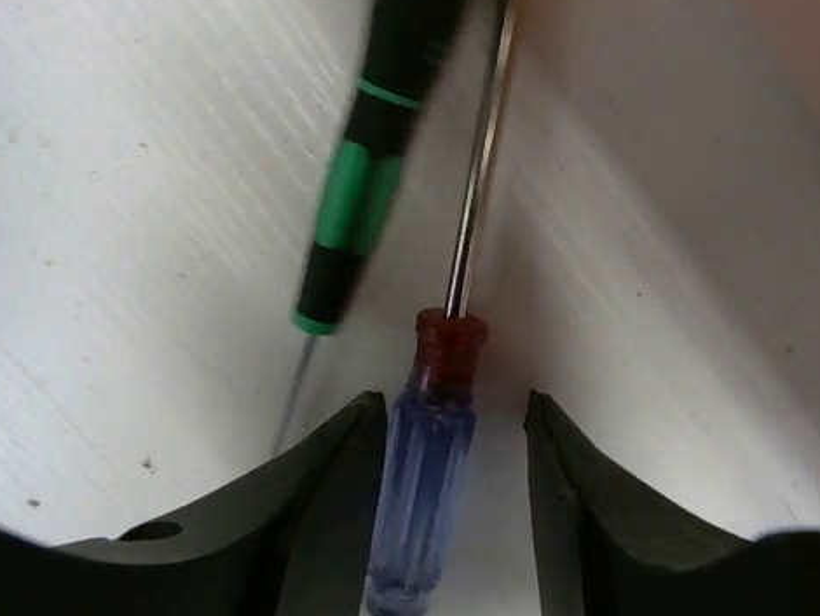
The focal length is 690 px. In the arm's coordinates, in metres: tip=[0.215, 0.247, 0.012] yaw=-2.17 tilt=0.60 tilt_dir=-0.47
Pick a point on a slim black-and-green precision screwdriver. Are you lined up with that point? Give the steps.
Slim black-and-green precision screwdriver: at (388, 116)
Where the gripper would land if lowered straight down: (454, 410)
Error right in the picture ≈ -0.010 m
Error up in the picture ≈ 0.061 m
Picture right, in the arm's axes = (cos(yaw), sin(yaw)) = (cos(-2.17), sin(-2.17)) = (-0.564, -0.826)
Picture up, in the arm's axes = (-sin(yaw), cos(yaw)) = (0.826, -0.564)
Move = error right * picture right + error up * picture up = -0.010 * (-0.564, -0.826) + 0.061 * (0.826, -0.564) = (0.056, -0.026) m
New position = tip + move = (0.215, 0.247) + (0.056, -0.026) = (0.271, 0.221) m
Distance to move = sqrt(0.056^2 + (-0.026)^2) = 0.062 m
Lined up (within 0.02 m)? 0.062 >= 0.02, so no
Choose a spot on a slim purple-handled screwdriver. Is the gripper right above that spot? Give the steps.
Slim purple-handled screwdriver: at (423, 491)
Where the gripper would land if lowered straight down: (454, 410)
Error right in the picture ≈ -0.005 m
Error up in the picture ≈ -0.013 m
Picture right, in the arm's axes = (cos(yaw), sin(yaw)) = (cos(-2.17), sin(-2.17)) = (-0.564, -0.826)
Picture up, in the arm's axes = (-sin(yaw), cos(yaw)) = (0.826, -0.564)
Move = error right * picture right + error up * picture up = -0.005 * (-0.564, -0.826) + (-0.013) * (0.826, -0.564) = (-0.008, 0.011) m
New position = tip + move = (0.215, 0.247) + (-0.008, 0.011) = (0.207, 0.258) m
Distance to move = sqrt((-0.008)^2 + 0.011^2) = 0.014 m
Lined up (within 0.02 m)? 0.014 < 0.02, so yes
